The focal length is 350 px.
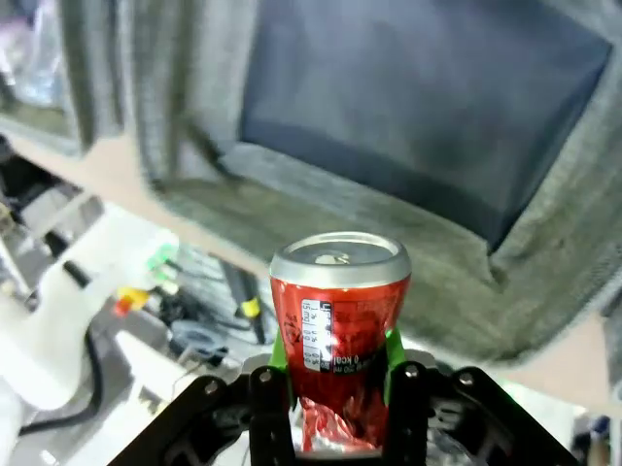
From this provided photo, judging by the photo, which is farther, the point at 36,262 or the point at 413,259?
the point at 36,262

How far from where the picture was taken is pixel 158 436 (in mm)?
81

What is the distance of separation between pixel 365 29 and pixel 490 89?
0.256ft

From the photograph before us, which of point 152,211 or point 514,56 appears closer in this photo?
point 514,56

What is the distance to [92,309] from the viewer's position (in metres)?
0.50

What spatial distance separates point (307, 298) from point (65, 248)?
2.37 m

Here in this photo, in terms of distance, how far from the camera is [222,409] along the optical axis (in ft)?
0.32

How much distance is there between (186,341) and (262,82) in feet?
2.28

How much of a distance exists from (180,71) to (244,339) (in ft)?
2.08

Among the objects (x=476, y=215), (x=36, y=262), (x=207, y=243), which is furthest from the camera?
(x=36, y=262)

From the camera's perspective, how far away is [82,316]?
18.62 inches

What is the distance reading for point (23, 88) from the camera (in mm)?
273

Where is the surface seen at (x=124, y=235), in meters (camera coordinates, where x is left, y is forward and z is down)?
(0.315, 0.561, -0.009)

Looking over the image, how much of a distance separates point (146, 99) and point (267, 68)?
0.08m

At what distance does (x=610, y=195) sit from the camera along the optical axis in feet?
0.48

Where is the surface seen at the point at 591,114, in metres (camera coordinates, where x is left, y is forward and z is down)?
(-0.158, 0.145, -0.071)

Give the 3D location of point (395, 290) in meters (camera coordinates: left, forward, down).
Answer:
(-0.026, 0.106, 0.015)

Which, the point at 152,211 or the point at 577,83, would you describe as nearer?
the point at 577,83

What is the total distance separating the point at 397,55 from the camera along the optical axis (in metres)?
0.18

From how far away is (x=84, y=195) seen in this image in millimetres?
1757

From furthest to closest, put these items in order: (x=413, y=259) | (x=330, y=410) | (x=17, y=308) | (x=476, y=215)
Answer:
(x=17, y=308), (x=413, y=259), (x=476, y=215), (x=330, y=410)

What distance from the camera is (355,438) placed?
0.370 feet

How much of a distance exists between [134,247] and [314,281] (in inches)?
21.80
